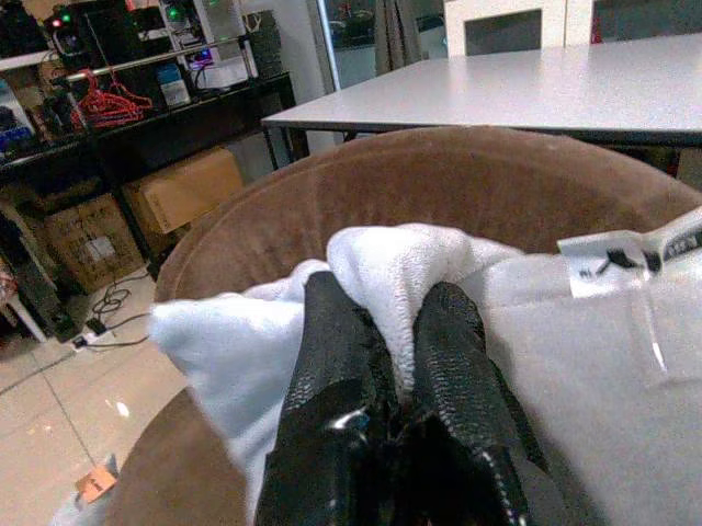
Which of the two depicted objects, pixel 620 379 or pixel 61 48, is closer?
pixel 620 379

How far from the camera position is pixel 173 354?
108 millimetres

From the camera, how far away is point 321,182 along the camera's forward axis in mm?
717

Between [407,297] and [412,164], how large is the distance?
0.597 m

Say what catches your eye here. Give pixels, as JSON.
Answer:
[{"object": "small label", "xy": [625, 254]}]

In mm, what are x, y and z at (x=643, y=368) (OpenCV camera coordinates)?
(55, 21, 83)

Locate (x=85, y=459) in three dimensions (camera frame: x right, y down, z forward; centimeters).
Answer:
(-68.0, 51.5, 113.0)

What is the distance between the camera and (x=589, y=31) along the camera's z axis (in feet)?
3.497

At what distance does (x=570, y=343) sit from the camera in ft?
0.300

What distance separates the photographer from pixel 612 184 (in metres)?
0.469

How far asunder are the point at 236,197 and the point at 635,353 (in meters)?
0.719

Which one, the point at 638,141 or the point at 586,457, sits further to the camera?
the point at 638,141

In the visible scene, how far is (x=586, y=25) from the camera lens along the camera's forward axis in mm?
1068

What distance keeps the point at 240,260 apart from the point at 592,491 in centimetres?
67.9

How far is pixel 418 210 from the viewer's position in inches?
24.58

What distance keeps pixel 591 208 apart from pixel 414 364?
47.5 centimetres

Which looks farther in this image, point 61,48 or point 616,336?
point 61,48

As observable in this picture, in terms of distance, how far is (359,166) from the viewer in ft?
2.276
